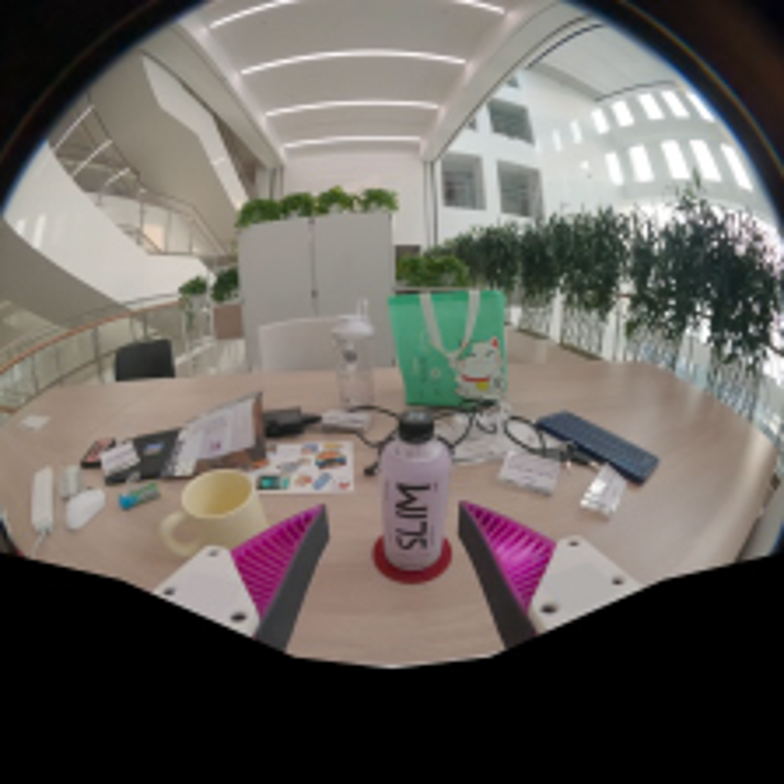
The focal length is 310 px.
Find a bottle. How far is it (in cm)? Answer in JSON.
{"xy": [414, 470], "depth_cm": 25.0}
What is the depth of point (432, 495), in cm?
25.7
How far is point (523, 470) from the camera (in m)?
0.437
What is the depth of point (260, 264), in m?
2.582
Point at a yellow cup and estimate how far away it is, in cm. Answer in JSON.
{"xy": [225, 516], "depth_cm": 25.2}
